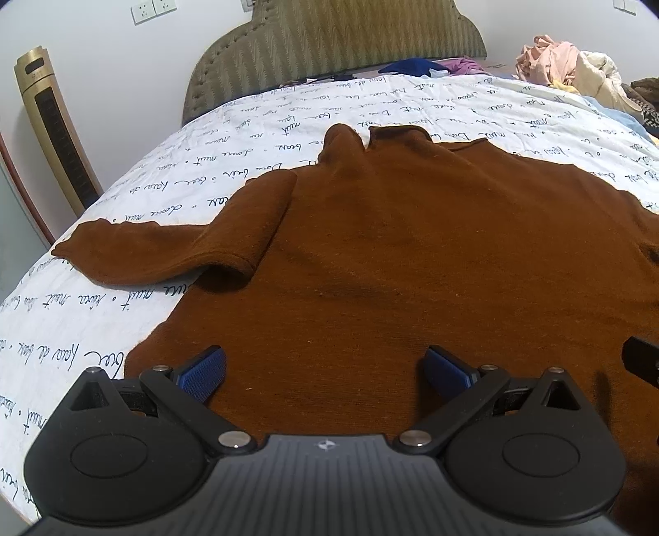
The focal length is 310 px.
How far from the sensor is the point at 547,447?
4.6 centimetres

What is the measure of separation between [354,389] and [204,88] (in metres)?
1.214

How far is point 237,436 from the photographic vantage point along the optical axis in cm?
6.1

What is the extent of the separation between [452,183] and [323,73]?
4.043ft

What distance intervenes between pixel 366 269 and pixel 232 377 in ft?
0.360

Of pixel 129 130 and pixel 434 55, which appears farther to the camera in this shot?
pixel 434 55

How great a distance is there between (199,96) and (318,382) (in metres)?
1.195

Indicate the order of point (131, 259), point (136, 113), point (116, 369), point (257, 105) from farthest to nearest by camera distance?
1. point (136, 113)
2. point (257, 105)
3. point (131, 259)
4. point (116, 369)

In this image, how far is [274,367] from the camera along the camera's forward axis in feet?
0.530

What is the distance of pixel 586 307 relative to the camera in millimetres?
147

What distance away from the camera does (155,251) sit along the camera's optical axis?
10.42 inches

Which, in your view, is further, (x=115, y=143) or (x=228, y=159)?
(x=115, y=143)

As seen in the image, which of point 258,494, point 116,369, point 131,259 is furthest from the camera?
point 131,259

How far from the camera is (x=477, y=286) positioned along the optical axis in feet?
0.588

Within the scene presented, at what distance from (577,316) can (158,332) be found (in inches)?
10.34

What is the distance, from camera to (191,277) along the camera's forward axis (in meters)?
0.233

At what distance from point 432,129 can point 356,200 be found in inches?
9.60

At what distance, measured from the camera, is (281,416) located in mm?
140

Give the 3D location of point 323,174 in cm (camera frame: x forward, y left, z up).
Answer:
(30.6, 0.2, 10.3)

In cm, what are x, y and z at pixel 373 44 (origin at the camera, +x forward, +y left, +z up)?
(120.5, -24.0, 114.1)

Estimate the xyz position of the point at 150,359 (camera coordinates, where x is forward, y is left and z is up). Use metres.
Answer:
(0.146, 0.097, -0.047)

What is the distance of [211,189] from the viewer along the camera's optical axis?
34.4cm

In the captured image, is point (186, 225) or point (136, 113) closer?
point (186, 225)
